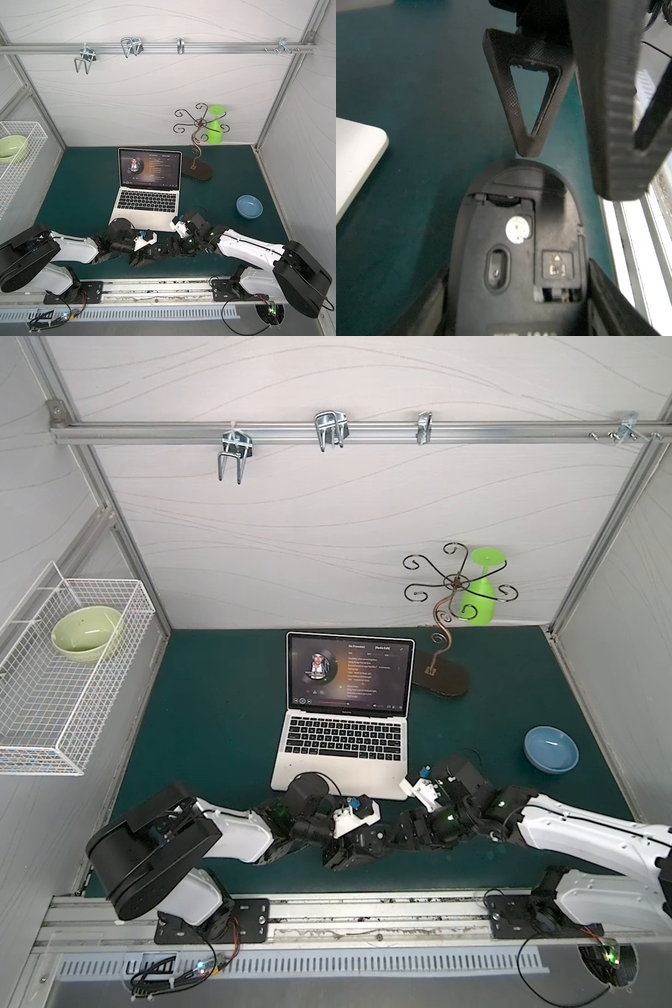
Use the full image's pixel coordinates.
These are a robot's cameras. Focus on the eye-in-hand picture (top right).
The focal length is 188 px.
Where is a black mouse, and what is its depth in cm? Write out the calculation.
Location: (516, 232)
Endpoints: (452, 247), (586, 248)
Span in pixels = sqrt((586 - 452)^2 + (248 - 247)^2) = 134 px
True span: about 5.2 cm
Distance from the camera = focal length * true span / span in pixels = 188 * 5.2 / 134 = 7.3 cm
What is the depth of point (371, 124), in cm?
15.0
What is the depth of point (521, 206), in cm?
7.8
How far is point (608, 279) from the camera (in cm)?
7.0
